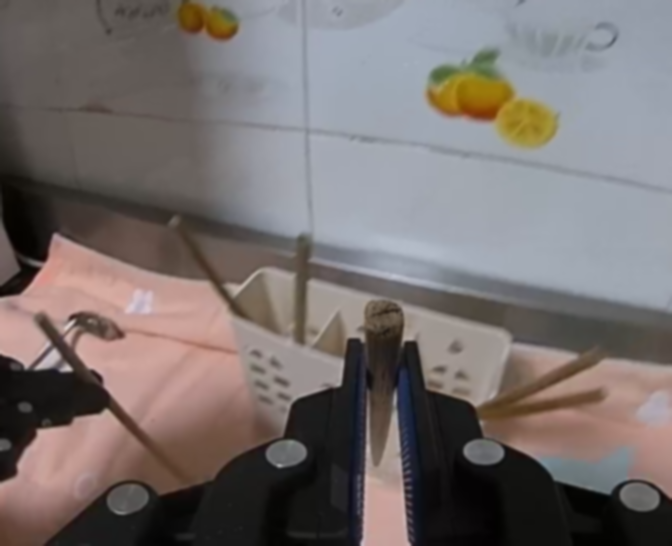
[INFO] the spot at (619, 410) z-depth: 41 cm.
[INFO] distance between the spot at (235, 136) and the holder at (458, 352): 27 cm.
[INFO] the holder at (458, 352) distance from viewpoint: 36 cm.
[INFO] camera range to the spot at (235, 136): 44 cm.
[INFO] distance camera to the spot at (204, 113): 44 cm.
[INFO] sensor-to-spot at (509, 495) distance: 7 cm.
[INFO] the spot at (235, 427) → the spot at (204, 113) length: 29 cm.
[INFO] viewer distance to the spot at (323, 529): 7 cm.
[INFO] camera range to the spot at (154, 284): 56 cm.
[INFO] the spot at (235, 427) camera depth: 44 cm.
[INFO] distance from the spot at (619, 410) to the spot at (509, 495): 42 cm.
